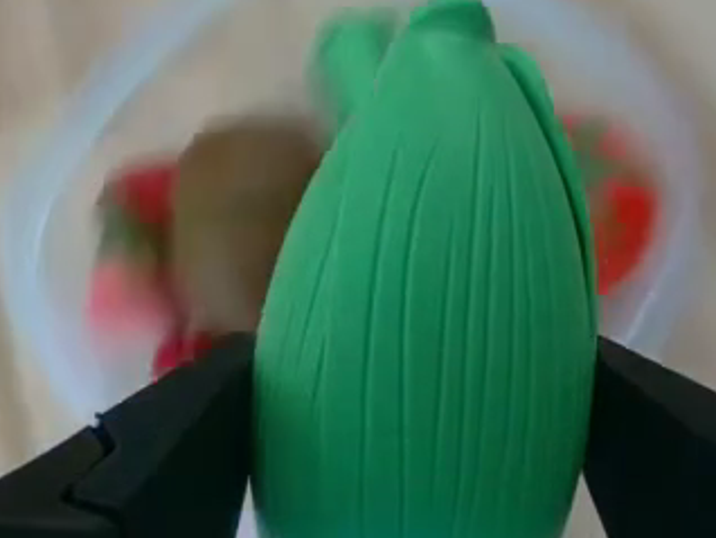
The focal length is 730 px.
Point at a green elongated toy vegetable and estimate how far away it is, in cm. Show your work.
Pixel: (431, 311)
Edges: (264, 315), (595, 315)
Span in pixels = 595 - 264 = 331 px
Real span: about 4.2 cm
Distance = focal length * real span / span in pixels = 730 * 4.2 / 331 = 9.3 cm
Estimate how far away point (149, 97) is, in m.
0.32
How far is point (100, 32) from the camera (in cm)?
33.5
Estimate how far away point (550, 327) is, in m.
0.09
